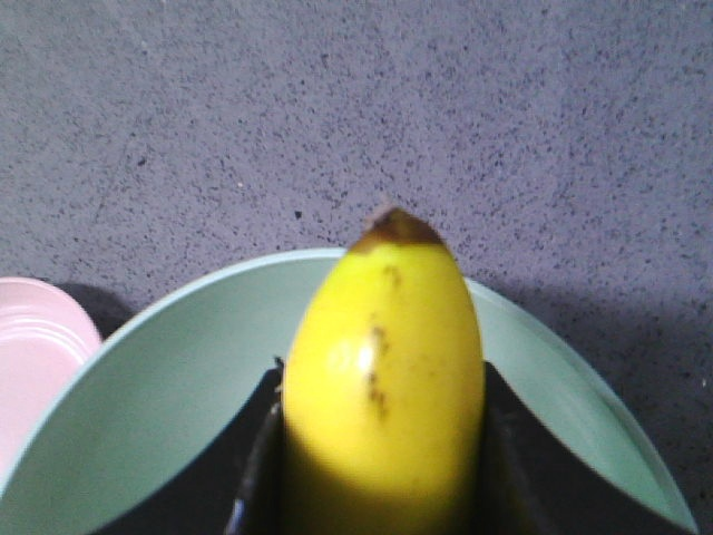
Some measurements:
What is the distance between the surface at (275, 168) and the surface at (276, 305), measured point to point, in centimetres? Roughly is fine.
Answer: about 16 centimetres
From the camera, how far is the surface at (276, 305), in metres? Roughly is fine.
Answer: about 0.20 metres
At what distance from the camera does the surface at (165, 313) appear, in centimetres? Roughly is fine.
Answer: about 19 centimetres
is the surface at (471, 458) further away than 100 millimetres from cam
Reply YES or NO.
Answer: NO
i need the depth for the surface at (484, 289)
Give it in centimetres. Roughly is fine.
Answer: about 15 centimetres
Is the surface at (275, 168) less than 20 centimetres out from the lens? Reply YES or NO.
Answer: NO
